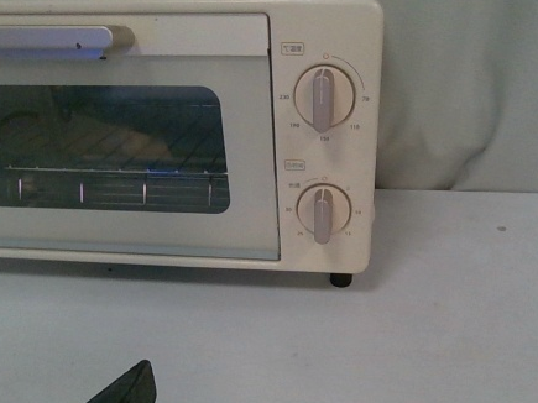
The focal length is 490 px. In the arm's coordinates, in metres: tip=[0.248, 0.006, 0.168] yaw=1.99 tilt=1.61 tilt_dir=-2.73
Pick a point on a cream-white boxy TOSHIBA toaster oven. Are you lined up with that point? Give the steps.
Cream-white boxy TOSHIBA toaster oven: at (156, 225)
Where the gripper would land, going straight down: below the image
Error right in the image: about -0.118 m
Error up in the image: about 0.249 m
Image right, in the arm's axes = (cos(yaw), sin(yaw)) = (cos(1.99), sin(1.99)) = (-0.407, 0.913)
Image up, in the arm's axes = (-sin(yaw), cos(yaw)) = (-0.913, -0.407)
Move = error right * image right + error up * image up = -0.118 * (-0.407, 0.913) + 0.249 * (-0.913, -0.407) = (-0.179, -0.209) m
Goal = tip + move = (0.248, 0.006) + (-0.179, -0.209) = (0.069, -0.203) m
Distance to move = sqrt((-0.179)^2 + (-0.209)^2) = 0.275 m
Lined up (within 0.02 m)? 0.275 >= 0.02, so no
